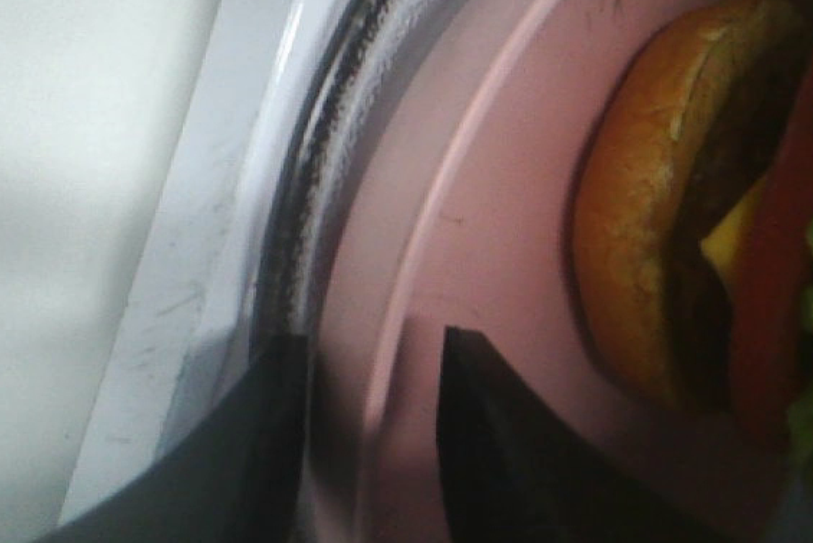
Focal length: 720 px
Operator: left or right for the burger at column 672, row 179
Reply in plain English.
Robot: For alignment with the burger at column 672, row 179, the direction of travel is right.
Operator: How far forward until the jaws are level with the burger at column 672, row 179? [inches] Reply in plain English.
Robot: Counting only the direction the gripper points, the burger at column 672, row 179 is ahead of the jaw tips by 1.5 inches.
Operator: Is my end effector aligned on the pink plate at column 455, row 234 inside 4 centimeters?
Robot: Yes
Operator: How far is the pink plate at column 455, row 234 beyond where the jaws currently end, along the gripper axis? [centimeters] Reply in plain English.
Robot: Along the tool axis, the pink plate at column 455, row 234 sits beyond the tool tip by 3.5 centimeters.
